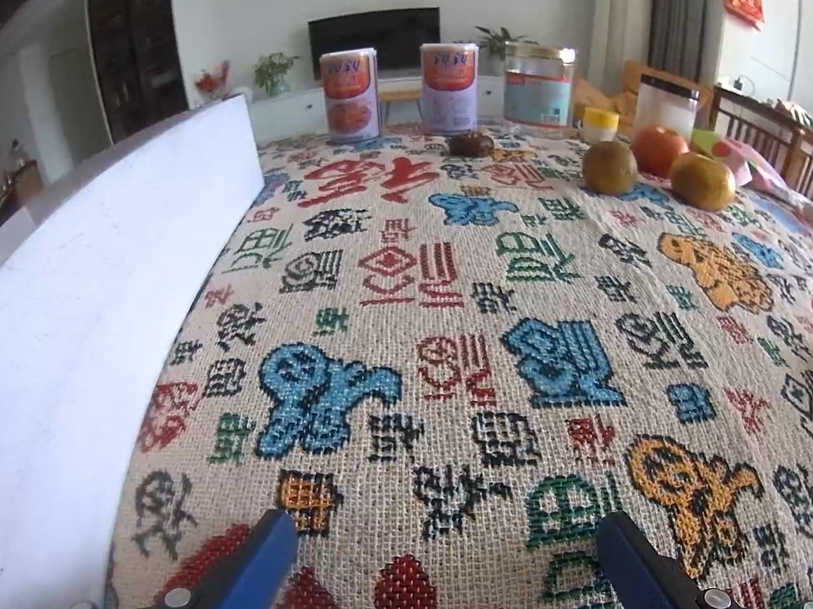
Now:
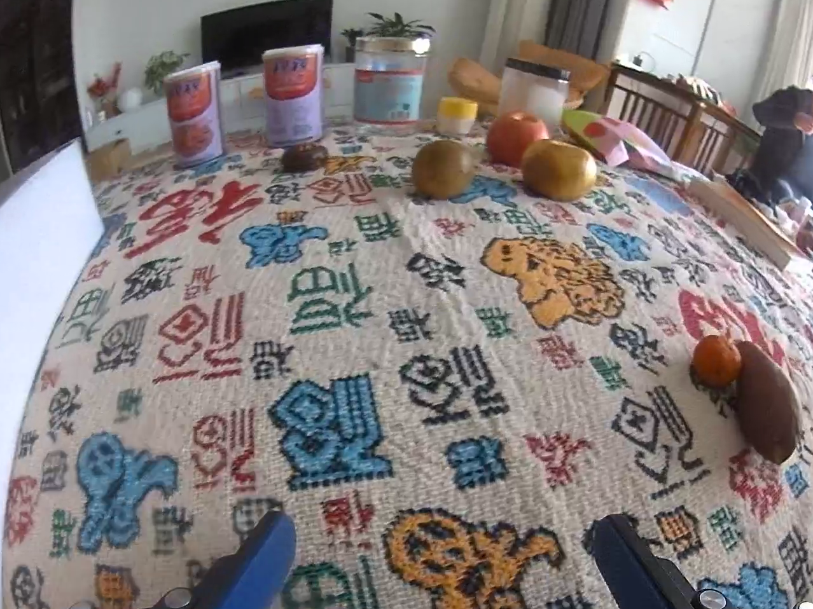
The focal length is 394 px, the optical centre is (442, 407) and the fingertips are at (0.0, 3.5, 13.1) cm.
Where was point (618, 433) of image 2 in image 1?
[786, 399]
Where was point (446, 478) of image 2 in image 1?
[670, 412]
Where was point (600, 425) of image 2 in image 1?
[773, 391]
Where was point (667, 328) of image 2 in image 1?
[807, 326]
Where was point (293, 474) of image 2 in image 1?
[534, 394]
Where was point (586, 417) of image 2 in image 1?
[763, 383]
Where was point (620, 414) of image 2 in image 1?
[785, 386]
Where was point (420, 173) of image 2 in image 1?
[592, 169]
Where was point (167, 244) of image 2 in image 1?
[346, 199]
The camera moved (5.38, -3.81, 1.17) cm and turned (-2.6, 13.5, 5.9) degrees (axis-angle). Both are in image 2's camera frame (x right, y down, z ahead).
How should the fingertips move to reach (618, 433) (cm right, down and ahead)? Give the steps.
Same point in image 1: (786, 399)
Lens distortion: too large to triangulate
Depth by eye ≈ 16.3 cm
Right of the camera ≈ 7.8 cm
Down from the camera ≈ 1.1 cm
Offset = (right, down, depth) − fingertips = (7.8, 1.1, 16.3) − (0.0, 3.5, 13.1) = (7.8, -2.4, 3.2) cm
Would the fingertips close on that exact spot? no
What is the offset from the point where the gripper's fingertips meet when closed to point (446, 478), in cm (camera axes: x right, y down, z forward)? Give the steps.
Same point in image 1: (670, 412)
Lens distortion: too large to triangulate
Depth by eye ≈ 14.3 cm
Right of the camera = (x − centre x) × depth / focal length = (446 − 442) × 14.3 / 394 = 0.1 cm
Down from the camera = (y − centre y) × depth / focal length = (478 − 407) × 14.3 / 394 = 2.6 cm
Offset = (right, down, depth) − fingertips = (0.1, 2.6, 14.3) − (0.0, 3.5, 13.1) = (0.1, -0.9, 1.2) cm
Would the fingertips close on that exact spot? maybe
